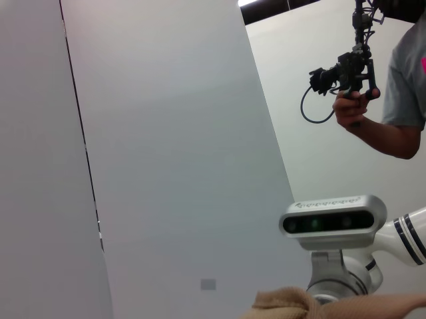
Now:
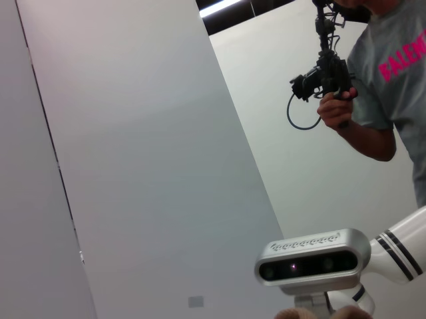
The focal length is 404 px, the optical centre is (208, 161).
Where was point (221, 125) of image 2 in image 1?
[248, 111]
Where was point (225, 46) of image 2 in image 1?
[258, 38]
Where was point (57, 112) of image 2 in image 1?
[87, 87]
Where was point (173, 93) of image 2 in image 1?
[202, 76]
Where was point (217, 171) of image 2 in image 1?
[241, 158]
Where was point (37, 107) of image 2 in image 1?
[68, 80]
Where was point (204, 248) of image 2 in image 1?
[220, 233]
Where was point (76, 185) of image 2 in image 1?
[100, 159]
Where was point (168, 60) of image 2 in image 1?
[201, 42]
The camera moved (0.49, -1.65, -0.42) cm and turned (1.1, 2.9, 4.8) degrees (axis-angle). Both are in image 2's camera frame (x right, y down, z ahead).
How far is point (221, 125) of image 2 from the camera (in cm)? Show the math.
Same point in image 1: (248, 111)
Lens distortion: small
Without the rotation = (248, 111) rotated by (-1.1, -2.9, -4.8) degrees = (223, 117)
Disparity in y = 117 - 125 = -8 px, too small to triangulate
Estimated depth ~ 87.0 cm
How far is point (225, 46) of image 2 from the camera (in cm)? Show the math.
Same point in image 1: (258, 38)
Lens distortion: small
Without the rotation = (258, 38) rotated by (-1.1, -2.9, -4.8) degrees = (227, 44)
Disparity in x = 227 - 225 = 2 px, too small to triangulate
Estimated depth ~ 335.0 cm
